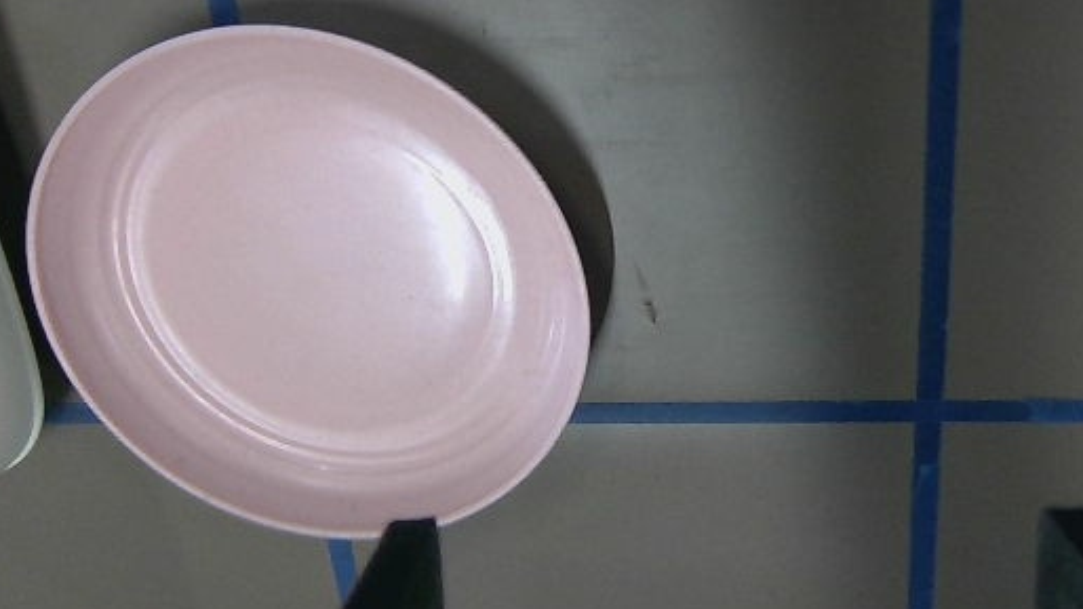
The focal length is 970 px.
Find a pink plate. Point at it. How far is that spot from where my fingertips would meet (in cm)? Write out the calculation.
Where the fingertips would meet: pixel (732, 536), depth ~ 16.0 cm
Pink plate: pixel (310, 287), depth ~ 34.9 cm
Forward = object depth - fingertip depth = 34.9 - 16.0 = 18.9 cm
Right of the fingertips ~ -13.7 cm
Down from the fingertips ~ -2.0 cm
Straight-line distance = sqrt(forward**2 + right**2 + down**2) = sqrt(18.9**2 + (-13.7)**2 + (-2.0)**2) = 23.4 cm
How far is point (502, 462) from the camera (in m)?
0.369
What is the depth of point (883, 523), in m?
0.375
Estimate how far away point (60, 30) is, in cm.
32.1
